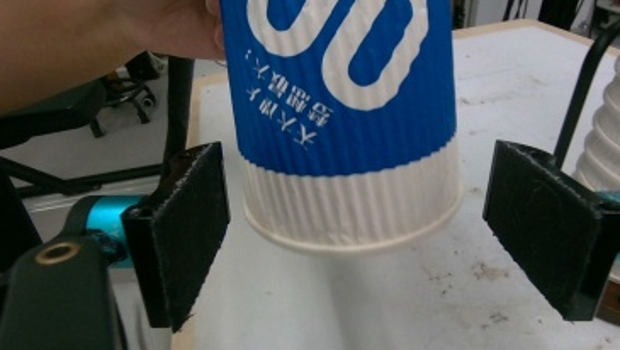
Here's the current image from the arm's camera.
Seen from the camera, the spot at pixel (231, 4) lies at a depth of 9.8 cm.
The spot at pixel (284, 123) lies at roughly 10.0 cm from the camera.
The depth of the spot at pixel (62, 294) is 5.7 cm.
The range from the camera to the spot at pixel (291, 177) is 10.3 cm.
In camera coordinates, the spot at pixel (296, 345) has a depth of 19.4 cm.
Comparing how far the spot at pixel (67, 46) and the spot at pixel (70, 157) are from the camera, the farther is the spot at pixel (70, 157).
